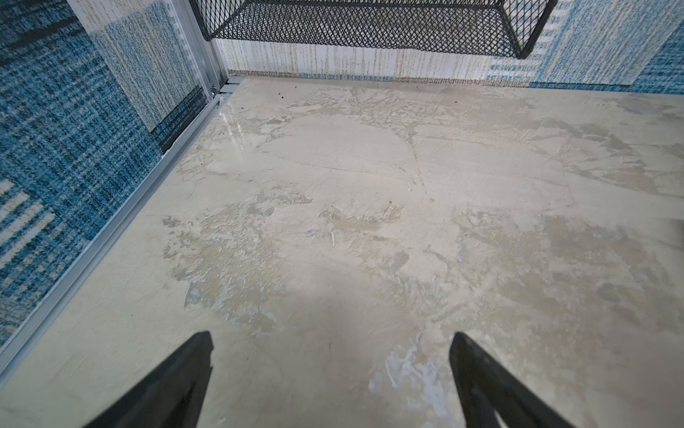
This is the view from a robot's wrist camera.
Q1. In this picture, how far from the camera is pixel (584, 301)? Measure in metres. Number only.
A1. 0.179

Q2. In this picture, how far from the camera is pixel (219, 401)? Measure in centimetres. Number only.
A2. 14.1

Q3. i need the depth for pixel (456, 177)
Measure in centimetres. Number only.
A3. 24.7

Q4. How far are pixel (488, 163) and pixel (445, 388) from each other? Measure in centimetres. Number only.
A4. 20.2

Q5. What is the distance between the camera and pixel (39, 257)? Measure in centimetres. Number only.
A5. 21.3

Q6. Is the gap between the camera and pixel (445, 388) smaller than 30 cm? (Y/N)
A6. Y

